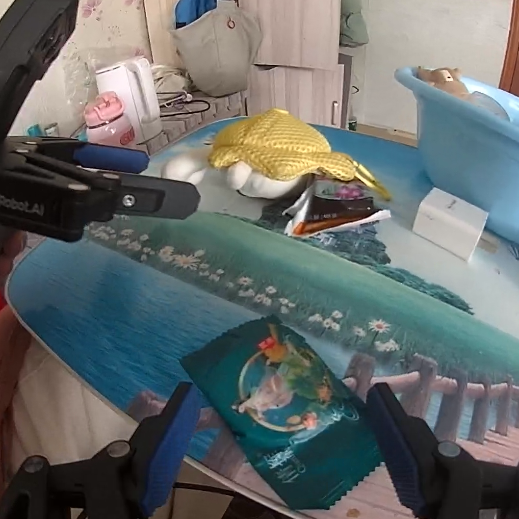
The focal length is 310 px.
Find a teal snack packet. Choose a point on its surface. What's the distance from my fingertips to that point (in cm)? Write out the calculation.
Where the fingertips would meet: pixel (285, 390), depth: about 12.9 cm
Teal snack packet: pixel (300, 426), depth: about 11.2 cm
Ahead = object depth - fingertip depth = 11.2 - 12.9 = -1.7 cm
Right of the fingertips: about 0.5 cm
Down from the fingertips: about 1.0 cm
Distance = sqrt(ahead^2 + right^2 + down^2) = sqrt((-1.7)^2 + 0.5^2 + 1.0^2) = 2.0 cm
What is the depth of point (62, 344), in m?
0.144
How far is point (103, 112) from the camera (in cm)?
46.2
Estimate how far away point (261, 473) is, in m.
0.104
